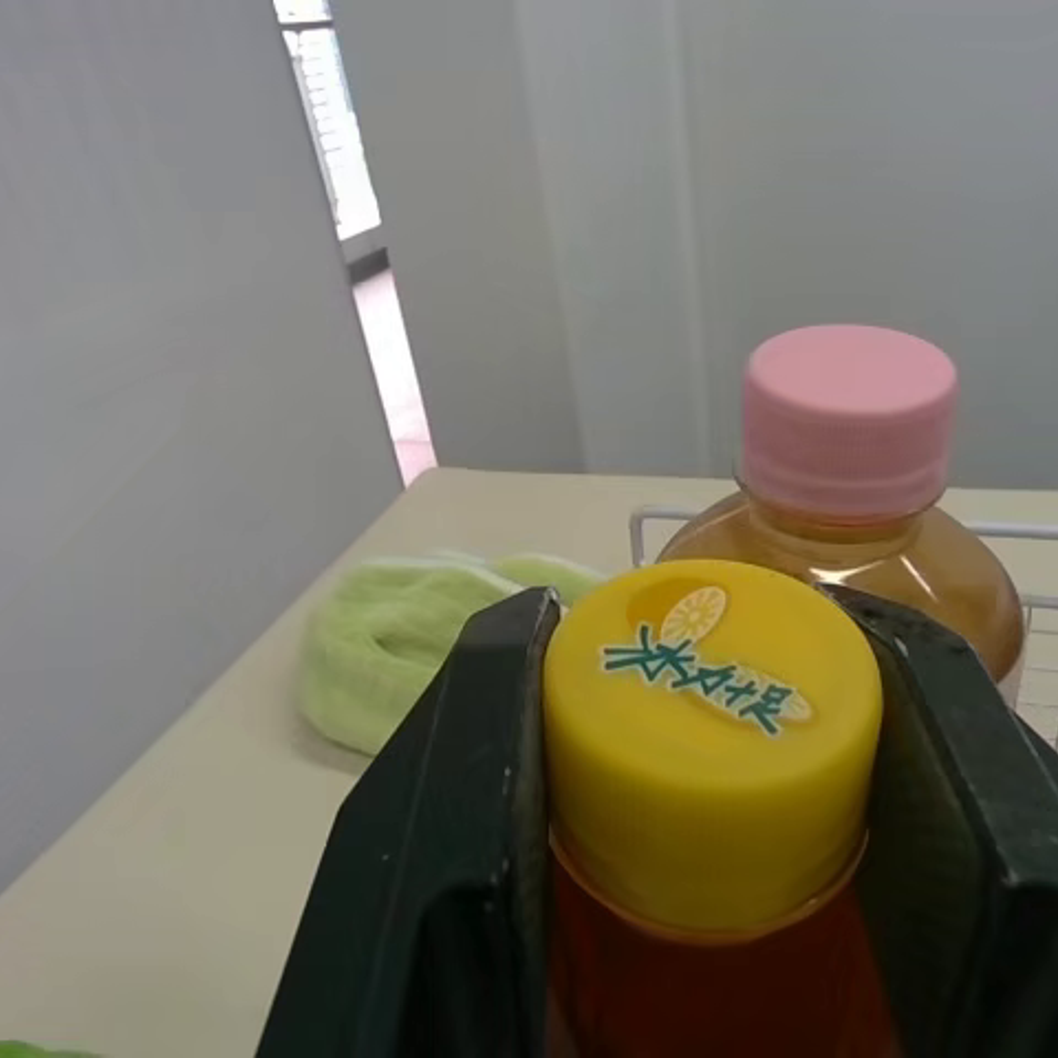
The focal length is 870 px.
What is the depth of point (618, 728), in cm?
7.1
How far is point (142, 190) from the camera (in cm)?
61.0
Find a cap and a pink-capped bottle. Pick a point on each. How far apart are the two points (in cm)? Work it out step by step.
Cap: pixel (713, 693), depth ≈ 7.3 cm
Pink-capped bottle: pixel (845, 406), depth ≈ 9.2 cm
Offset in the image plane ≈ 3.1 cm
Depth offset = 9.2 - 7.3 = 1.9 cm
Straight-line distance = √(offset in the image plane² + depth offset²) = √(3.1² + 1.9²) = 3.6 cm
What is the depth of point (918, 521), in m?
0.10
